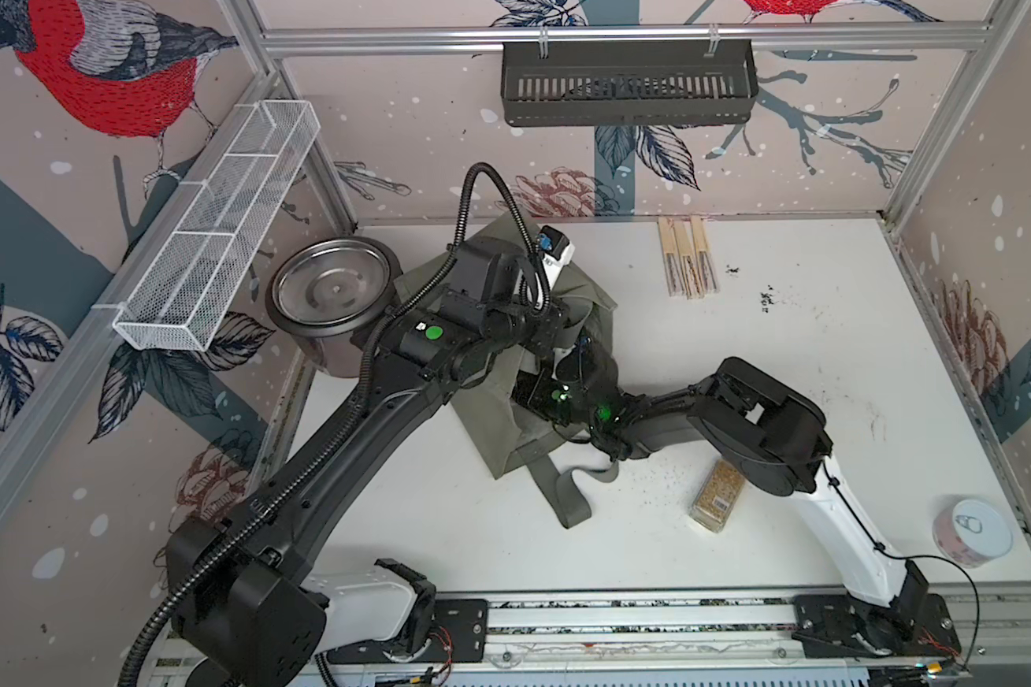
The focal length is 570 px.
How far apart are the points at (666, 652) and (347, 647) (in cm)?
41.0
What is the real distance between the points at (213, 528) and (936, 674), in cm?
82.2
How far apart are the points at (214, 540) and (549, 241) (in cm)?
40.5
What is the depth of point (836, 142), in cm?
113.6
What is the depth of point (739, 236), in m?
1.22
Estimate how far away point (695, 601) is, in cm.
78.2
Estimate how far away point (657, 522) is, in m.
0.84
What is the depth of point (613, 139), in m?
1.14
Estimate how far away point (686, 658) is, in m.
0.74
